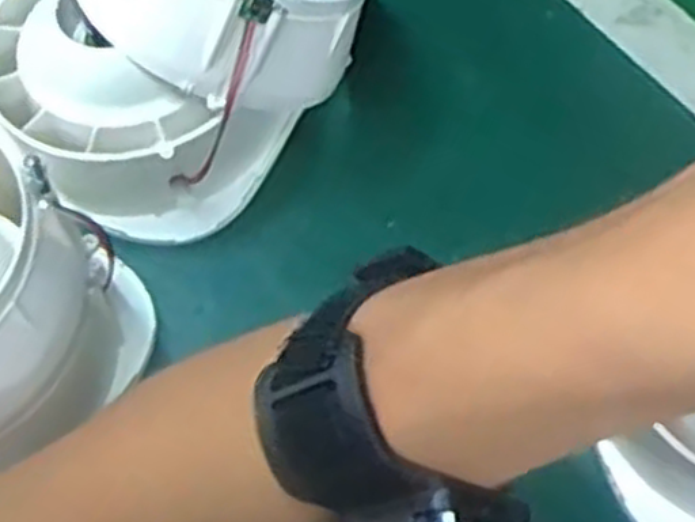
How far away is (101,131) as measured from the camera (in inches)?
16.24

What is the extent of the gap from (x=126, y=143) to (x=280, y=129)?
7.3 cm

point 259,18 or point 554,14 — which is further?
point 554,14

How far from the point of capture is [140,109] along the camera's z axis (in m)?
0.413

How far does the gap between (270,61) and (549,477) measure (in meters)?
0.194

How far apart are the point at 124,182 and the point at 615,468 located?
9.30 inches

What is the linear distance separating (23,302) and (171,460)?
3.13 inches

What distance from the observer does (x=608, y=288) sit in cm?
17.5

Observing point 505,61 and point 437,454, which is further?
point 505,61

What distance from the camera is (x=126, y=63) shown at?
409 millimetres

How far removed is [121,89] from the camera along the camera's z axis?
0.412m

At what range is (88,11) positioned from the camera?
16.33 inches

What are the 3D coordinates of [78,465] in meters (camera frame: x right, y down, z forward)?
(-0.080, 0.060, 0.296)

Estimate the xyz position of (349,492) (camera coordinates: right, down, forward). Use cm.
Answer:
(0.0, 5.5, 23.8)

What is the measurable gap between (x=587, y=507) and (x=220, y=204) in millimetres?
197

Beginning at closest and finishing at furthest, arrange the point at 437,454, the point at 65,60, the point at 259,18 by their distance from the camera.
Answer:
the point at 437,454 < the point at 259,18 < the point at 65,60

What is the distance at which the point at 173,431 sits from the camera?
0.980ft

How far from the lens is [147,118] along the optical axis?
41.3 cm

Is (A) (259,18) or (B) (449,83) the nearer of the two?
(A) (259,18)

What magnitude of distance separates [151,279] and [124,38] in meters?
0.105

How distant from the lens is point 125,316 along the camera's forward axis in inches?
16.51

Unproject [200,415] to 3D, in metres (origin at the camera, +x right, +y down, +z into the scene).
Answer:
(-0.044, 0.046, 0.299)

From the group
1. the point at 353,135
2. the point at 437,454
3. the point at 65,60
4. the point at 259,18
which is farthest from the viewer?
the point at 353,135
